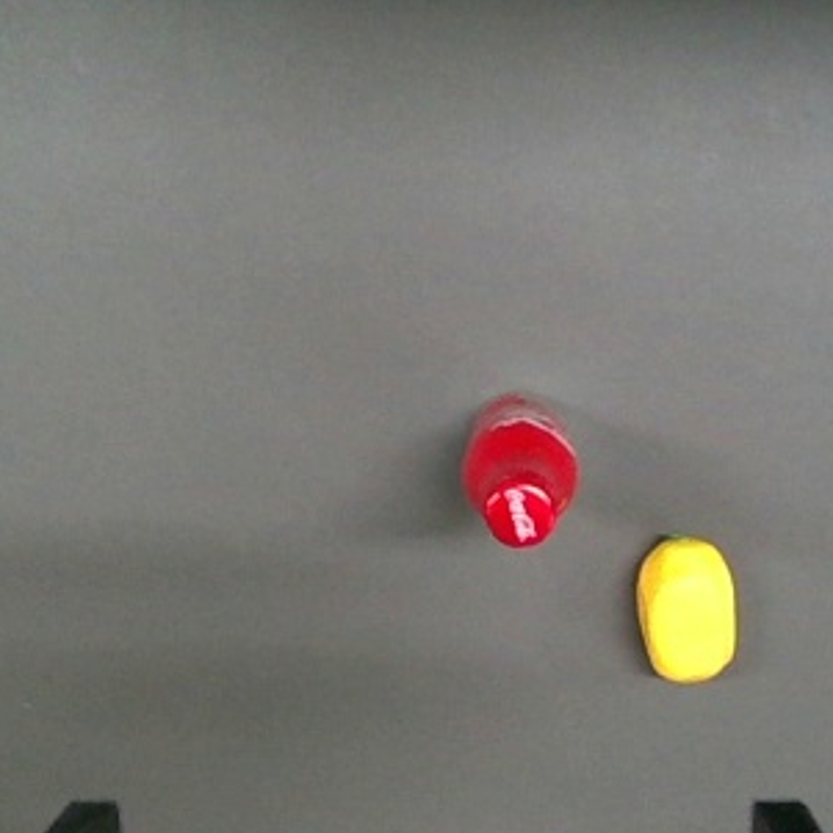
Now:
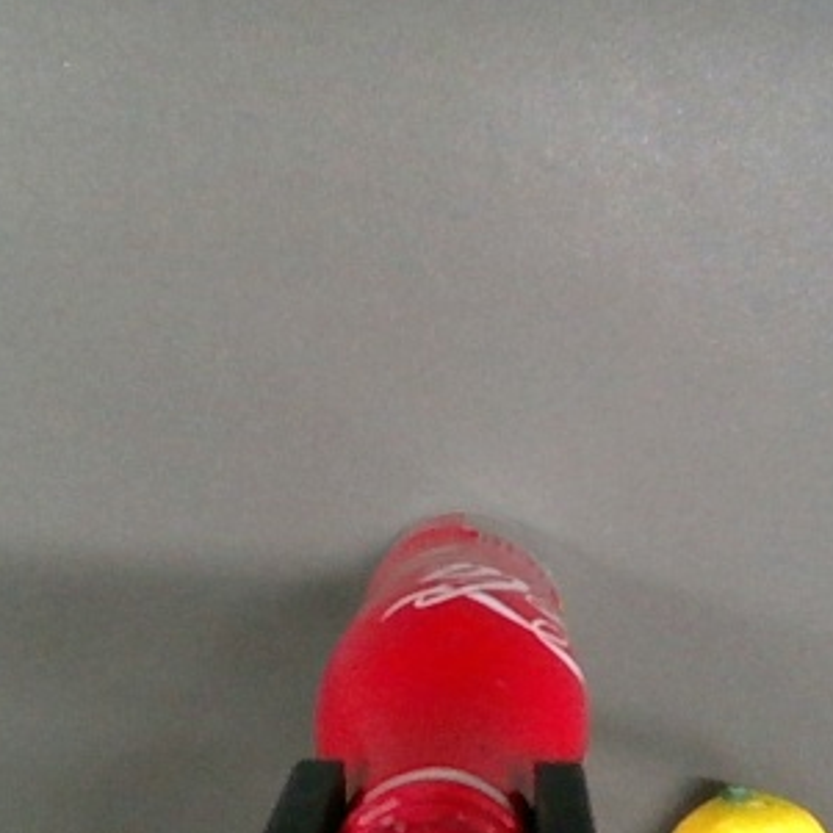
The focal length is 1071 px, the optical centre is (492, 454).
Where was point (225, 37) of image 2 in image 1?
[396, 157]
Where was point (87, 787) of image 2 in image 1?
[337, 551]
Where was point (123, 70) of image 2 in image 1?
[343, 177]
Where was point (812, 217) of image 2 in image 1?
[705, 236]
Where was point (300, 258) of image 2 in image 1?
[439, 270]
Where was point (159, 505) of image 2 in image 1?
[370, 401]
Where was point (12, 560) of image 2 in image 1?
[295, 433]
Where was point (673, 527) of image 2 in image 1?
[638, 402]
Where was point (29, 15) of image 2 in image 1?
[294, 150]
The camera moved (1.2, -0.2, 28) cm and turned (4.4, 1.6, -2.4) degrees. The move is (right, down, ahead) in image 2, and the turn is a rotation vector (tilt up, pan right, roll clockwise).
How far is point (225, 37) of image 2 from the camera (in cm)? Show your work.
Match in image 1: (396, 157)
Lens distortion: small
Without the rotation = (396, 157) rotated by (-4.4, -1.6, 2.4) degrees = (378, 239)
Shift in y = 239 - 37 = 202 px
Pixels from centre = 239 - 454 = -215 px
Depth = (focal length * move down - pixels from centre * move ahead) / shift = (1071 * (-0.2) - (-215) * 28) / 202 = (-214.2 - (-6020)) / 202 = 5805.8 / 202 = 28.7 cm
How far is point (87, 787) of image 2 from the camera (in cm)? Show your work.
Match in image 1: (337, 551)
Lens distortion: small
Without the rotation = (337, 551) rotated by (-4.4, -1.6, 2.4) degrees = (299, 628)
Shift in x = 299 - 87 = 212 px
Pixels from centre = 299 - 492 = -193 px
Depth = (focal length * move right - pixels from centre * move ahead) / shift = (1071 * 1.2 - (-193) * 28) / 212 = (1285.2 - (-5404)) / 212 = 6689.2 / 212 = 31.6 cm
